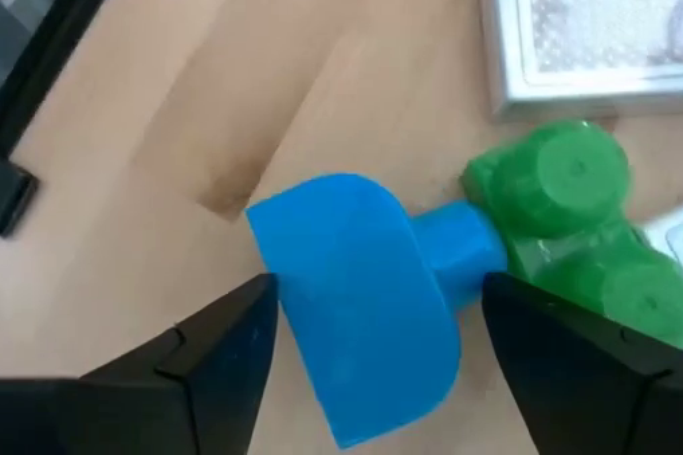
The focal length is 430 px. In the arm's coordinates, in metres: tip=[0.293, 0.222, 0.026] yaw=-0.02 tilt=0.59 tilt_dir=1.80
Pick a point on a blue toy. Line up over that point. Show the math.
Blue toy: pixel (368, 294)
Going straight down, the gripper lands at: (378, 290)
Offset right in the image: about -0.003 m
Offset up in the image: about -0.001 m
Image right, in the arm's axes = (cos(yaw), sin(yaw)) = (cos(-0.02), sin(-0.02)) = (1.000, -0.020)
Image up, in the arm's axes = (-sin(yaw), cos(yaw)) = (0.020, 1.000)
Move = offset right * image right + offset up * image up = -0.003 * (1.000, -0.020) + (-0.001) * (0.020, 1.000) = (-0.003, -0.001) m
Target = tip + move = (0.293, 0.222) + (-0.003, -0.001) = (0.290, 0.221) m
Length of the move = sqrt((-0.003)^2 + (-0.001)^2) = 0.003 m
Lined up before moving (within 0.02 m)? 0.003 < 0.02, so yes
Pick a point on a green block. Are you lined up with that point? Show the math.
Green block: pixel (579, 227)
Going straight down, the gripper lands at: (378, 290)
Offset right in the image: about 0.047 m
Offset up in the image: about 0.014 m
Image right, in the arm's axes = (cos(yaw), sin(yaw)) = (cos(-0.02), sin(-0.02)) = (1.000, -0.020)
Image up, in the arm's axes = (-sin(yaw), cos(yaw)) = (0.020, 1.000)
Move = offset right * image right + offset up * image up = 0.047 * (1.000, -0.020) + 0.014 * (0.020, 1.000) = (0.047, 0.013) m
Target = tip + move = (0.293, 0.222) + (0.047, 0.013) = (0.340, 0.235) m
Length of the move = sqrt(0.047^2 + 0.013^2) = 0.049 m
Lined up (within 0.02 m)? 0.049 >= 0.02, so no
